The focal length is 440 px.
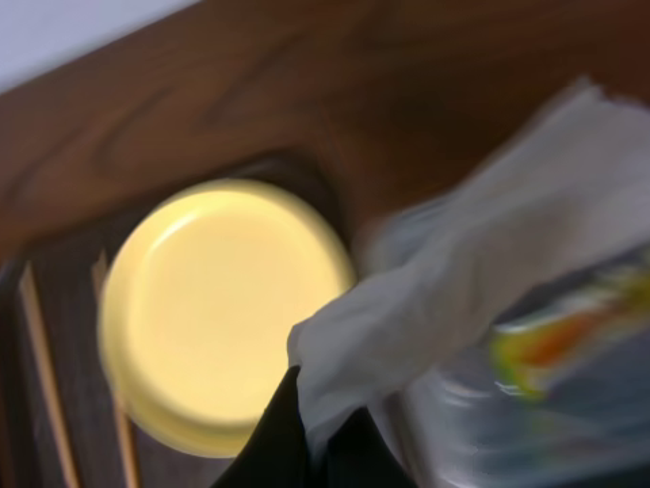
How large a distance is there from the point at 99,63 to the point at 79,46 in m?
0.02

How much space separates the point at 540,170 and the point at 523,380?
14.0cm

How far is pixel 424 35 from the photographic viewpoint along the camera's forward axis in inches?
12.93

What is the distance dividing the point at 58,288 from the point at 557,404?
14.78 inches

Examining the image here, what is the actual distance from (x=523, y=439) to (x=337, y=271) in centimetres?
16.0

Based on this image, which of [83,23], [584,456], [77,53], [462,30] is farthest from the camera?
[77,53]

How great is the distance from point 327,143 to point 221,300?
0.14 meters

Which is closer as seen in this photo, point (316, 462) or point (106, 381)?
point (316, 462)

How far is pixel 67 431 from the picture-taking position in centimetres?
33.3

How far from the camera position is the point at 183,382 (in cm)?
32.1

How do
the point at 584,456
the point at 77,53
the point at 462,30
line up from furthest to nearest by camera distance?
the point at 77,53, the point at 462,30, the point at 584,456

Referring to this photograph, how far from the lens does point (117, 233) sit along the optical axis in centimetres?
34.5

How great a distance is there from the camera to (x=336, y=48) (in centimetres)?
33.9

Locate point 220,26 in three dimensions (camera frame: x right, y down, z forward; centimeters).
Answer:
(-8.6, -17.9, 35.7)

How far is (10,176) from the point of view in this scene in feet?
1.23

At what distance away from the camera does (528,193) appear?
0.30m

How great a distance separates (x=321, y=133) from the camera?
13.06 inches

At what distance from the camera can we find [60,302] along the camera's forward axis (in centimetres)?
34.6

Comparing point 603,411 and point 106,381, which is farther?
point 106,381

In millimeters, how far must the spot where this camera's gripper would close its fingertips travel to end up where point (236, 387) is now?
238

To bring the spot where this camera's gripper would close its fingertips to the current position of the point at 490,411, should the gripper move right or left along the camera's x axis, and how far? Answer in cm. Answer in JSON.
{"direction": "right", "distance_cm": 11.1}

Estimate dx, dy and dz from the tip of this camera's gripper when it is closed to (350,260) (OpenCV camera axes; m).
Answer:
(0.021, -0.023, 0.216)

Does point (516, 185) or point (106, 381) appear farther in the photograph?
point (106, 381)

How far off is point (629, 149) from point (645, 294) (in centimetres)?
9.5

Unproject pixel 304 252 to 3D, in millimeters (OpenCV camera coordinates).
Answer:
(-15, 6, 306)

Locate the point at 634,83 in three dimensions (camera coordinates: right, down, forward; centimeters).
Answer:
(20.9, -10.9, 30.1)

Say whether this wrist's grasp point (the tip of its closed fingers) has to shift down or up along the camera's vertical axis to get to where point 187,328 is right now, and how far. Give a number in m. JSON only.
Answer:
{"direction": "down", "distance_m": 0.029}
